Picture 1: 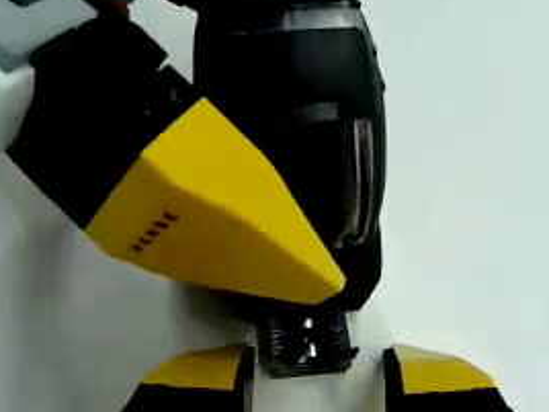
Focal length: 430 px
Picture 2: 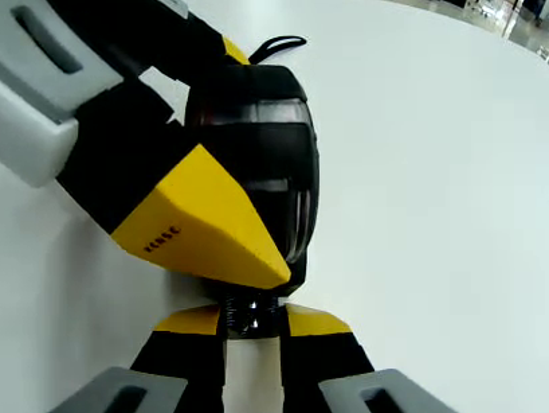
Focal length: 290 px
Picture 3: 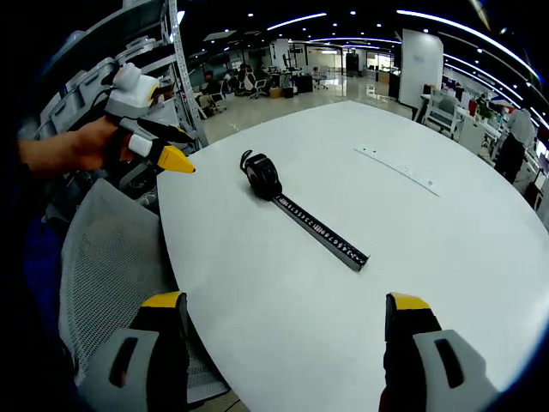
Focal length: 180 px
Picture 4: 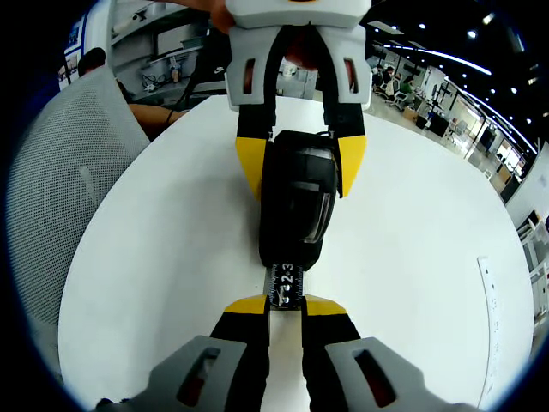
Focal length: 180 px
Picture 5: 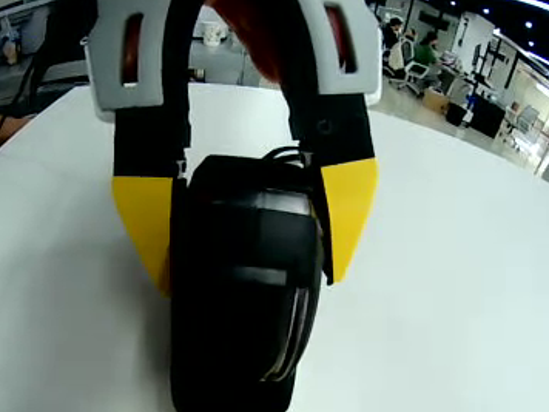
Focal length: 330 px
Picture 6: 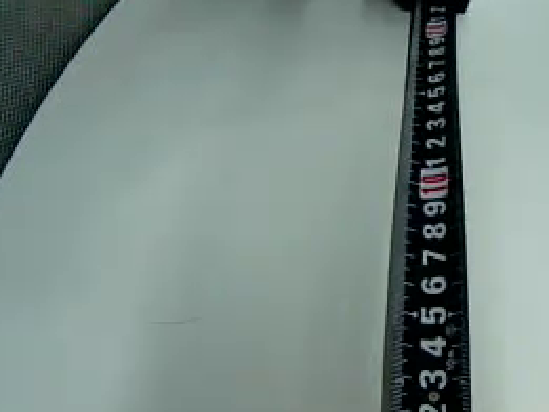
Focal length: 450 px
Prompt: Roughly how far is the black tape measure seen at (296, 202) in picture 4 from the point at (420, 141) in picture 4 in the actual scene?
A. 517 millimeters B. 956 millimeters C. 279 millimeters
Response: A. 517 millimeters

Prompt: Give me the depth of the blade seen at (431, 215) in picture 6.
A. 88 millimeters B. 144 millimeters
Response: B. 144 millimeters

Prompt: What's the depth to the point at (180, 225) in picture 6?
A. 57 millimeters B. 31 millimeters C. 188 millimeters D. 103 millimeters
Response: C. 188 millimeters

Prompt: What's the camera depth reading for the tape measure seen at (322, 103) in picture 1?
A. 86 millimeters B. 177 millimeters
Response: A. 86 millimeters

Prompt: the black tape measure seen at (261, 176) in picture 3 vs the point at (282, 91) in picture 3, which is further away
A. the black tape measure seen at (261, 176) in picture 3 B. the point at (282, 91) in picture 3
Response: B. the point at (282, 91) in picture 3

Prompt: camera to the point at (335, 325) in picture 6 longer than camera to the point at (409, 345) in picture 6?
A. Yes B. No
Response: A. Yes

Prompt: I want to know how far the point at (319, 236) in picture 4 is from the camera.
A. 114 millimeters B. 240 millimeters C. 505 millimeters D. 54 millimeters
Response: A. 114 millimeters

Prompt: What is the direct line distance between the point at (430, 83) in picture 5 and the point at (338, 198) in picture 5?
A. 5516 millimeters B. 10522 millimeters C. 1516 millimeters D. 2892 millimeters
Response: A. 5516 millimeters

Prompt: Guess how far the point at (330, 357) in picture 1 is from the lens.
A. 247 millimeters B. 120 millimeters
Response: B. 120 millimeters

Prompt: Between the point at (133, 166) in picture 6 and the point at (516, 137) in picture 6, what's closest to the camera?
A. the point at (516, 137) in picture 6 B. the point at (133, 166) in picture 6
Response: A. the point at (516, 137) in picture 6

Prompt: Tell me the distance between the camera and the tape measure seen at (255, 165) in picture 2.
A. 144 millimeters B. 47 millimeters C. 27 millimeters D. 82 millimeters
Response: D. 82 millimeters

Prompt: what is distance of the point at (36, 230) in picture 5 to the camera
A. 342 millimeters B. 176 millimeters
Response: B. 176 millimeters

